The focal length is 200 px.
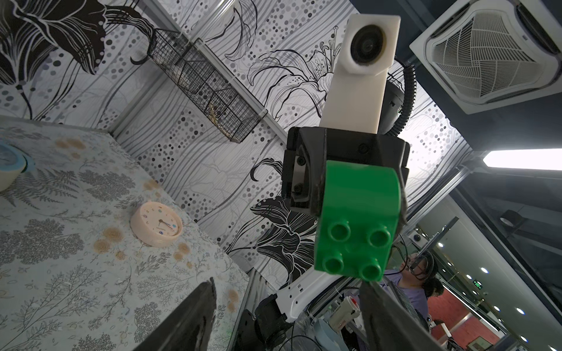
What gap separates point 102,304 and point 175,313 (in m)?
0.441

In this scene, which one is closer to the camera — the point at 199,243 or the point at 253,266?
the point at 199,243

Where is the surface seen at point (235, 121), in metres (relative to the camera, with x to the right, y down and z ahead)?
(-0.190, -0.202, 0.779)

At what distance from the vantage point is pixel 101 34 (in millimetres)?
523

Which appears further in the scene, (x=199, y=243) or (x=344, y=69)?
(x=199, y=243)

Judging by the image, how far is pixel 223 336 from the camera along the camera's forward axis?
0.506 metres

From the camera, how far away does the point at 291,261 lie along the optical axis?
34.80 inches

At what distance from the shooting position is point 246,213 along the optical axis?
846 millimetres

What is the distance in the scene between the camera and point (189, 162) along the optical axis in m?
0.806

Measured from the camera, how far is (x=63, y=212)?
413mm

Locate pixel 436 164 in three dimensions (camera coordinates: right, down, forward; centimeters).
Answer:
(66.4, -5.1, 86.3)

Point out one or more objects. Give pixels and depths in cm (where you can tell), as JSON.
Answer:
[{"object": "blue clock", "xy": [9, 164]}, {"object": "pink clock", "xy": [157, 224], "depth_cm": 55.6}]

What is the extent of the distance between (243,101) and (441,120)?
2.735ft

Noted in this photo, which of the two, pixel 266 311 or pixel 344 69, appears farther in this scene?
pixel 266 311

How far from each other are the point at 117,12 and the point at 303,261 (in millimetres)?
998

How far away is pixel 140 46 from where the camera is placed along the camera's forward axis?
0.628m

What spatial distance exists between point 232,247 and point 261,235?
0.432 feet

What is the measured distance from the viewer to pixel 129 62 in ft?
2.090
